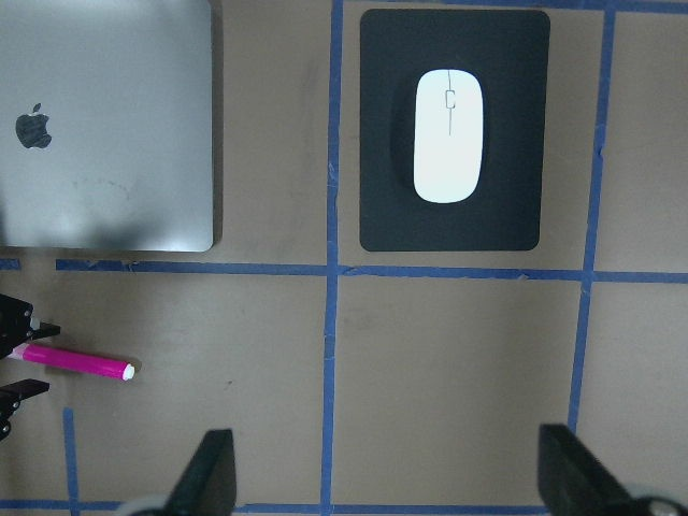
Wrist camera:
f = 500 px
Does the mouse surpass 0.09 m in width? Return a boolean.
False
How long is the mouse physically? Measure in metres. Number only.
0.111
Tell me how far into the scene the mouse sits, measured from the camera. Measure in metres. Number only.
0.419
